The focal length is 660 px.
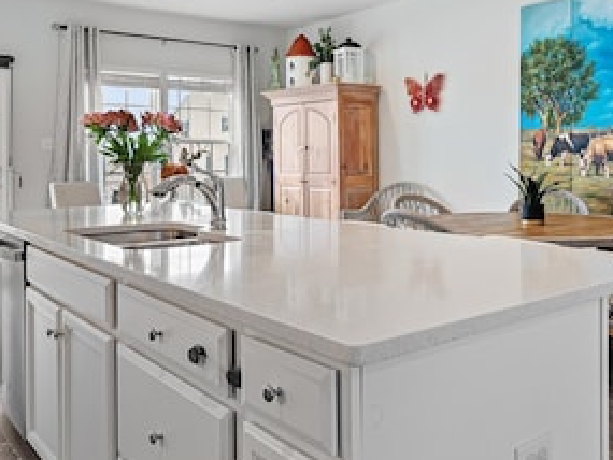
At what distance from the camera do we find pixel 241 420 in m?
1.25

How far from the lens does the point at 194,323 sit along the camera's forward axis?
4.46 feet

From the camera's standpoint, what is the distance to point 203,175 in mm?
2561

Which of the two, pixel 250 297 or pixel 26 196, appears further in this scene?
pixel 26 196

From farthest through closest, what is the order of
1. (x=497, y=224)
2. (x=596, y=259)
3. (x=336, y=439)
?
1. (x=497, y=224)
2. (x=596, y=259)
3. (x=336, y=439)

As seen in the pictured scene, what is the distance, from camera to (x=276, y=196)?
691 centimetres

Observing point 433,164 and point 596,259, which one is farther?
point 433,164

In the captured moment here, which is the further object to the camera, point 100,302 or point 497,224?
point 497,224

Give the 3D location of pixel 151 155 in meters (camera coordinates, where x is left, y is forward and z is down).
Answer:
(0.67, 2.89, -0.33)

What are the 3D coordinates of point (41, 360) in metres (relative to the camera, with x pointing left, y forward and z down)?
(0.87, 2.28, 0.41)

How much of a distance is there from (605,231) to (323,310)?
258 cm

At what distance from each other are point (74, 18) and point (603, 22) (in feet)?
14.9

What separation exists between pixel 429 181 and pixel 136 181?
11.7 feet

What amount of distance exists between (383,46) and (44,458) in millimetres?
4886

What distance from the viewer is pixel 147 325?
155cm

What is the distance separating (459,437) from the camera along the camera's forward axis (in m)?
1.15

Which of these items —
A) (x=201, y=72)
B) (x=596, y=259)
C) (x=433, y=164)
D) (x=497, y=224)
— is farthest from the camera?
(x=201, y=72)

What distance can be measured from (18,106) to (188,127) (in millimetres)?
1670

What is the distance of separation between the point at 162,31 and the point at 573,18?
13.0 ft

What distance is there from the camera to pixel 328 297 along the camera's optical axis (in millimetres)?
1248

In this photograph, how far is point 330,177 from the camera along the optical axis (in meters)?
6.17

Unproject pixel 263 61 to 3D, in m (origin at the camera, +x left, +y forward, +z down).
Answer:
(0.48, 7.30, -1.91)

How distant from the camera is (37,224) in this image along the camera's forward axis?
8.63ft
